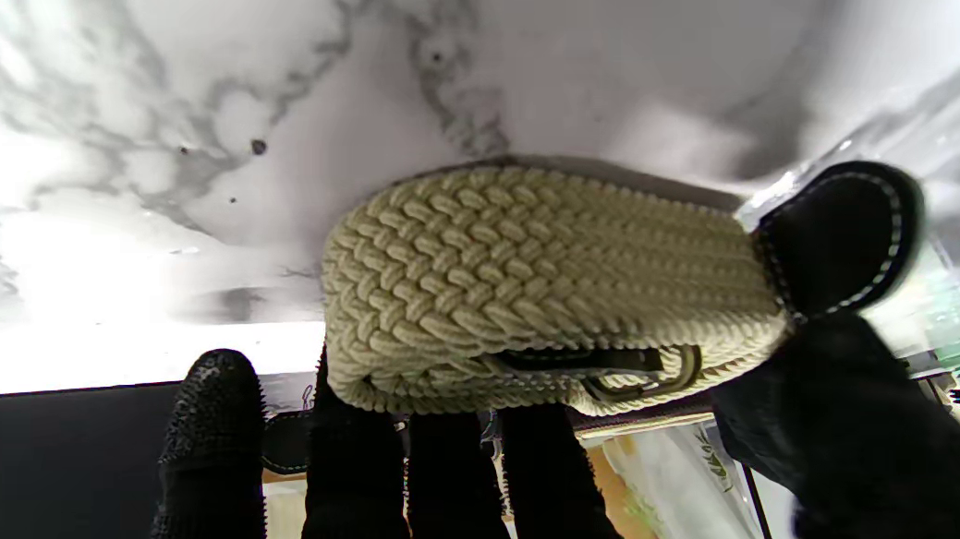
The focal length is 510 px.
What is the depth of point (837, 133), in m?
0.106
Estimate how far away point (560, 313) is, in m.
0.072
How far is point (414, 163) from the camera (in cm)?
8.5
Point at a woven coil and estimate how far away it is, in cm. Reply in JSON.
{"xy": [493, 260], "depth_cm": 7.4}
